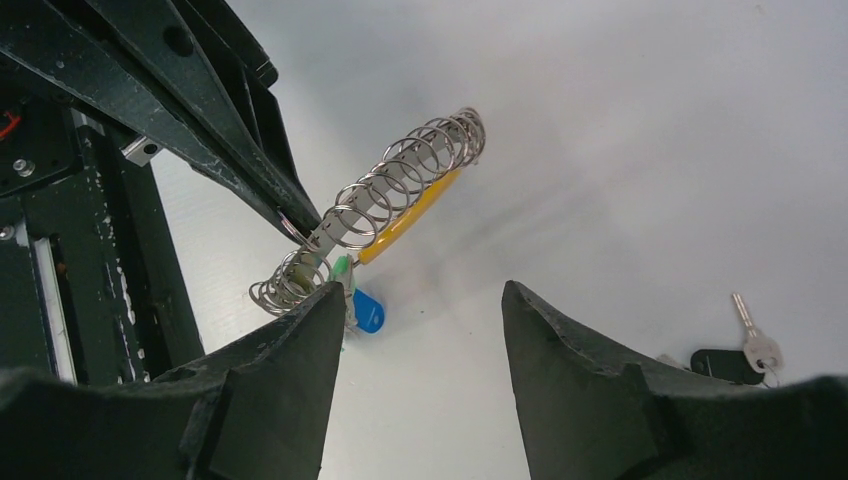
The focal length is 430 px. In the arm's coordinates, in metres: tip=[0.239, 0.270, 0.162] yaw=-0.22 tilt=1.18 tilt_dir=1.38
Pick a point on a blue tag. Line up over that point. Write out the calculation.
Blue tag: pixel (369, 310)
Spot straight below the gripper: (440, 329)
Error right in the image ≈ -0.048 m
Error up in the image ≈ 0.012 m
Image right, in the arm's axes = (cos(yaw), sin(yaw)) = (cos(-0.22), sin(-0.22)) = (0.976, -0.218)
Image up, in the arm's axes = (-sin(yaw), cos(yaw)) = (0.218, 0.976)
Move = error right × image right + error up × image up = -0.048 × (0.976, -0.218) + 0.012 × (0.218, 0.976) = (-0.044, 0.022) m
Goal = tip + move = (0.239, 0.270) + (-0.044, 0.022) = (0.195, 0.292) m
Length of the move = √((-0.044)² + 0.022²) = 0.049 m
Lined up before the move (within 0.02 m)? 0.049 ≥ 0.02, so no
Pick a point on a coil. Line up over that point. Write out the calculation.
Coil: pixel (443, 145)
Spot straight below the gripper: (440, 329)
Error right in the image ≈ 0.008 m
Error up in the image ≈ 0.060 m
Image right, in the arm's axes = (cos(yaw), sin(yaw)) = (cos(-0.22), sin(-0.22)) = (0.976, -0.218)
Image up, in the arm's axes = (-sin(yaw), cos(yaw)) = (0.218, 0.976)
Move = error right × image right + error up × image up = 0.008 × (0.976, -0.218) + 0.060 × (0.218, 0.976) = (0.021, 0.057) m
Goal = tip + move = (0.239, 0.270) + (0.021, 0.057) = (0.260, 0.327) m
Length of the move = √(0.021² + 0.057²) = 0.061 m
Lined up before the move (within 0.02 m)? 0.061 ≥ 0.02, so no
